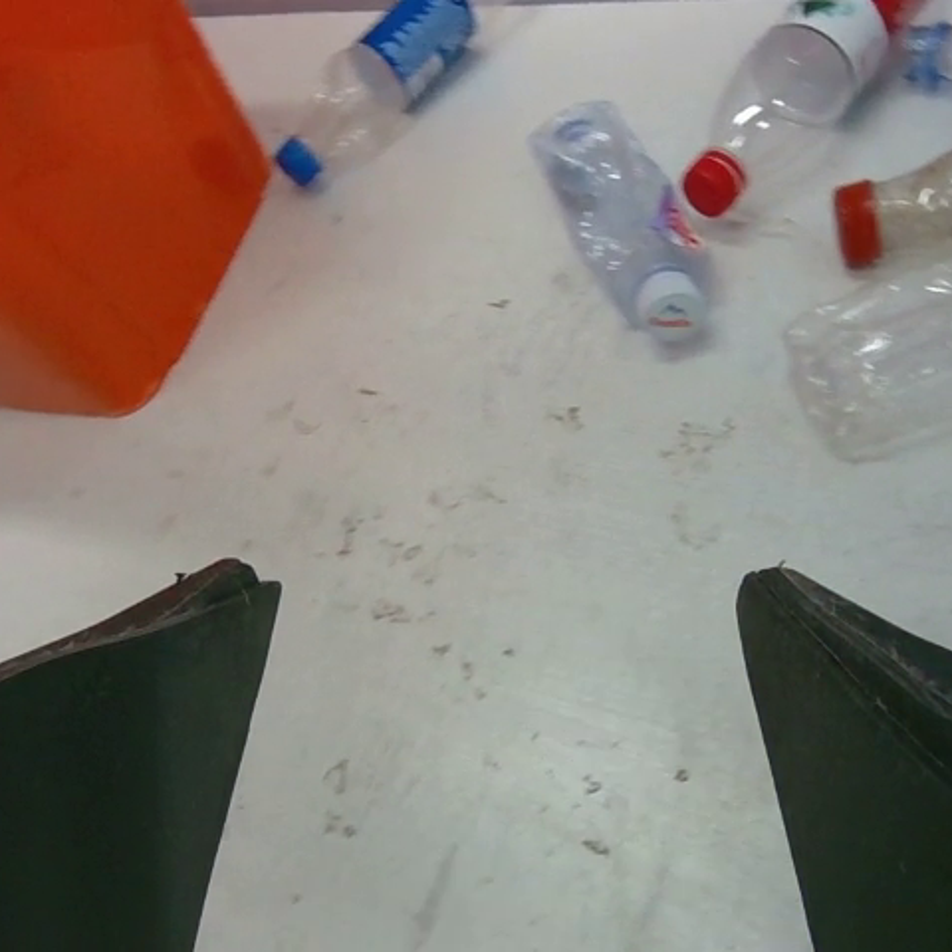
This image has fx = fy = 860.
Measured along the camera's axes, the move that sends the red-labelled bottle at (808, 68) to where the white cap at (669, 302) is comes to 8.5 cm left, 13.8 cm down and 4.8 cm back.
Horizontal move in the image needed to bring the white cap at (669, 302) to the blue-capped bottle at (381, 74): left.
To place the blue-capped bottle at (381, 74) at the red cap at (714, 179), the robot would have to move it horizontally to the right in the image.
